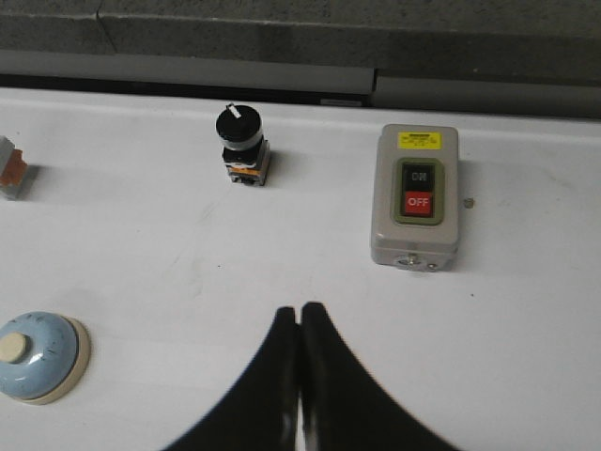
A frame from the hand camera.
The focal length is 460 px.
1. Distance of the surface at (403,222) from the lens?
0.312 m
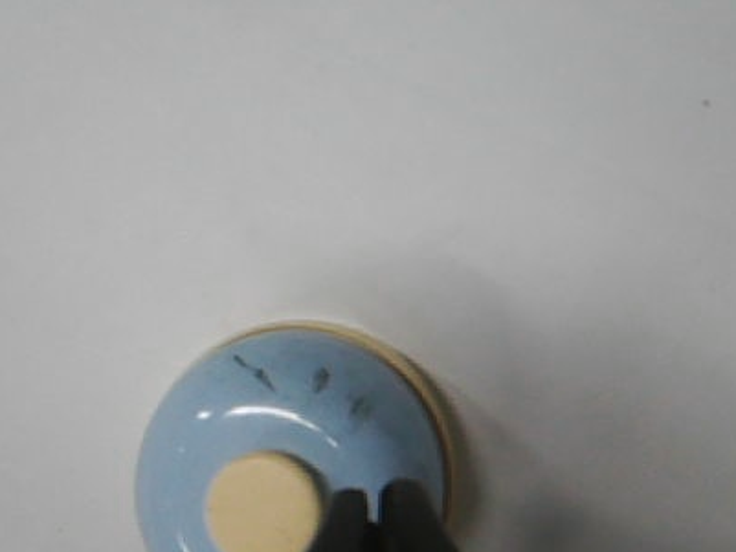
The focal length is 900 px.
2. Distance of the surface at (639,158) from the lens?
0.186 m
